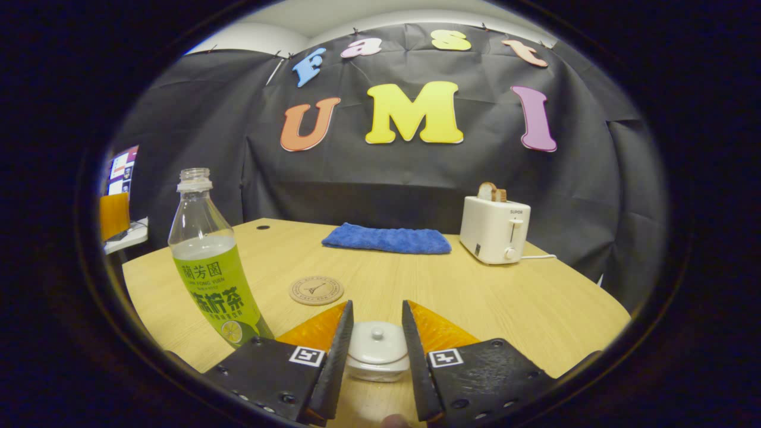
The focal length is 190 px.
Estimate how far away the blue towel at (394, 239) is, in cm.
54.5
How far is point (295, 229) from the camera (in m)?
0.632
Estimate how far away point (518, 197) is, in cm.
51.8
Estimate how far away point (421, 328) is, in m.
0.097
